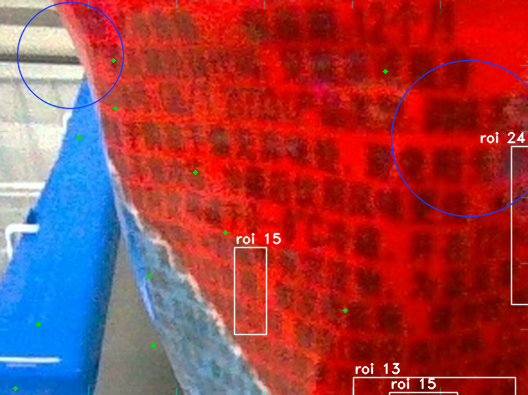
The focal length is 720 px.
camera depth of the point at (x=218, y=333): 6.0cm
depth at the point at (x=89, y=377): 30.9cm
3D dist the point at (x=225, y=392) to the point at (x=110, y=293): 28.8cm
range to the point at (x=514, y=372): 5.5cm
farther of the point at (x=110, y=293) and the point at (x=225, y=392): the point at (x=110, y=293)
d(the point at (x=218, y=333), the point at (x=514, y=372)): 2.4cm
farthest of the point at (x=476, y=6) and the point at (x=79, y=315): the point at (x=79, y=315)
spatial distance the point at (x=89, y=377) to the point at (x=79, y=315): 2.8cm
